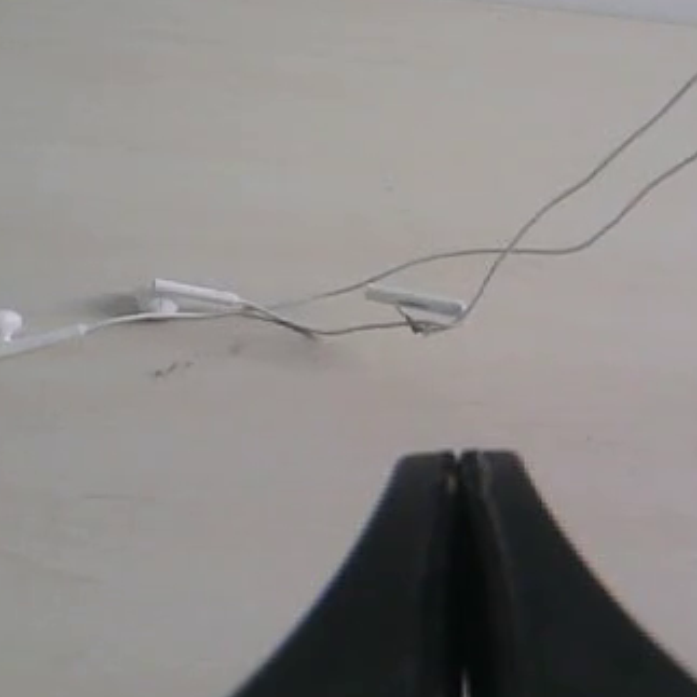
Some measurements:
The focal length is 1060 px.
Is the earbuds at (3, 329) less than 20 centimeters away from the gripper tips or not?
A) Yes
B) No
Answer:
B)
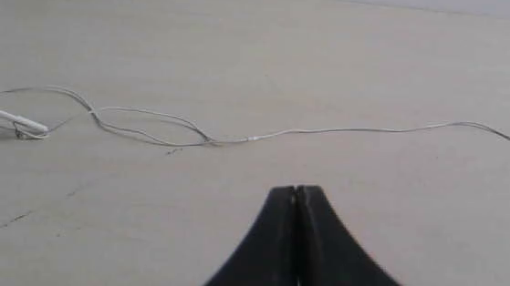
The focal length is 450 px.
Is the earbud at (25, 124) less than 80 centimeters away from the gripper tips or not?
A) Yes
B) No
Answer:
A)
